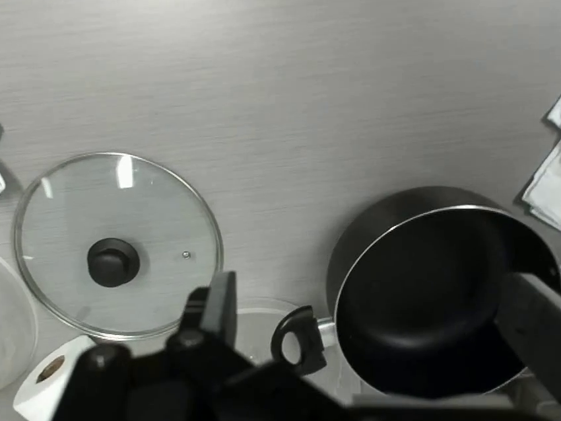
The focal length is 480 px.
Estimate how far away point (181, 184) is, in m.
0.559
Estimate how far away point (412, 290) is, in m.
0.604
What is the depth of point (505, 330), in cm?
15.6
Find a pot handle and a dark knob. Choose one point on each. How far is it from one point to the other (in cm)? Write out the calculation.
Pot handle: at (297, 322), depth ≈ 51.3 cm
Dark knob: at (112, 255), depth ≈ 52.9 cm
Offset in the image plane ≈ 21.3 cm
Depth offset = 52.9 - 51.3 = 1.6 cm
Distance = √(offset in the image plane² + depth offset²) = √(21.3² + 1.6²) = 21.4 cm
